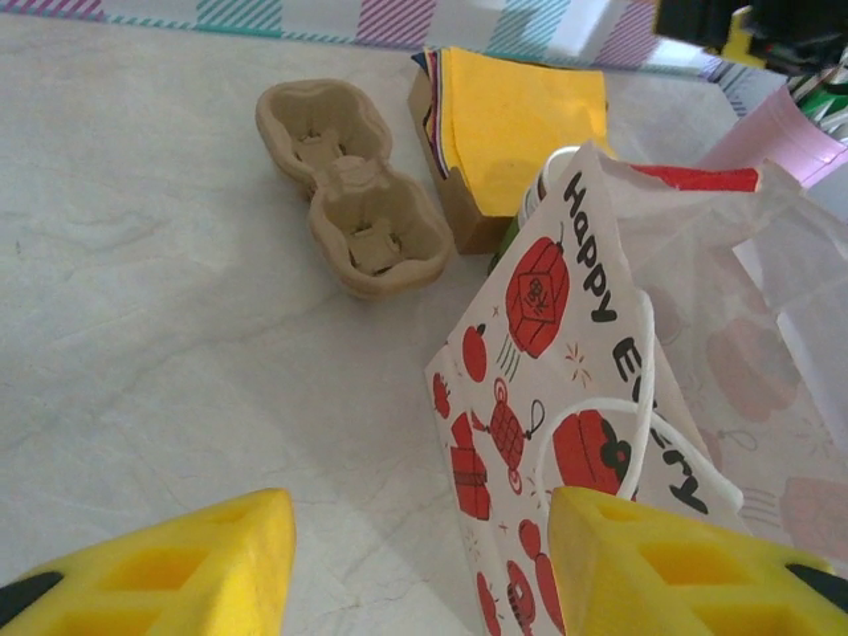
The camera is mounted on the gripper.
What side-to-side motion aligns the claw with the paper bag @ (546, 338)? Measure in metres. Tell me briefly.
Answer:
For the paper bag @ (546, 338): 0.063 m right.
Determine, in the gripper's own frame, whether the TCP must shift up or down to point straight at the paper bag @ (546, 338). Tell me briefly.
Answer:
Move the gripper down.
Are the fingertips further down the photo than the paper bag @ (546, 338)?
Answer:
Yes.
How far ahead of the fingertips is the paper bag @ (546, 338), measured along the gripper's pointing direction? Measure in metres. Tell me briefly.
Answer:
0.155 m forward.
